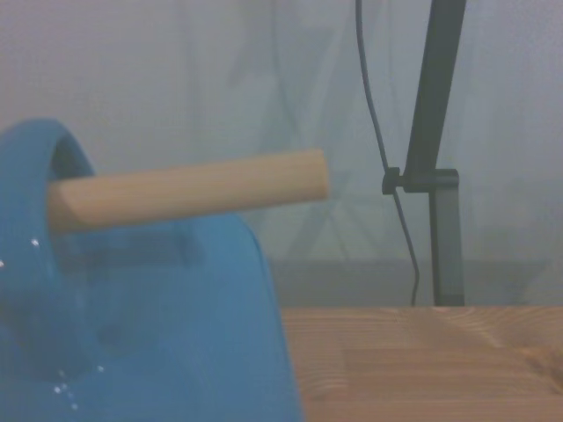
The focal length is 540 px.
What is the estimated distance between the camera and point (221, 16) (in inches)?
23.26

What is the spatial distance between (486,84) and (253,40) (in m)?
0.296

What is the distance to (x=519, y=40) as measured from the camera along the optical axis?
64.2 centimetres

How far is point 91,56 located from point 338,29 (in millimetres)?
279

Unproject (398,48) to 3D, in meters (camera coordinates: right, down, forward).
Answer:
(0.139, -0.193, 0.636)

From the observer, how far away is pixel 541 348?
1.615ft

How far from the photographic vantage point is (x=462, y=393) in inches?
17.90

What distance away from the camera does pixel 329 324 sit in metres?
0.498

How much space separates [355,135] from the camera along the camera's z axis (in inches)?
27.92

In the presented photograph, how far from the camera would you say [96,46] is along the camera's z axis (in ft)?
1.988

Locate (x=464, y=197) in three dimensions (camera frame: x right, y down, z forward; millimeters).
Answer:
(273, -25, 809)

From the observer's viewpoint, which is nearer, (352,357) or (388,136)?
(352,357)

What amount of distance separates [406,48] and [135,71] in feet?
1.040

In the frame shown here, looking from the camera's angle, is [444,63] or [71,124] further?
[71,124]

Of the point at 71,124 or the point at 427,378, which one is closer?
the point at 427,378

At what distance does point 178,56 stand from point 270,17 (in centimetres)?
11.4

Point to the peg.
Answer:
(185, 190)

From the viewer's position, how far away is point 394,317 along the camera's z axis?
20.10 inches
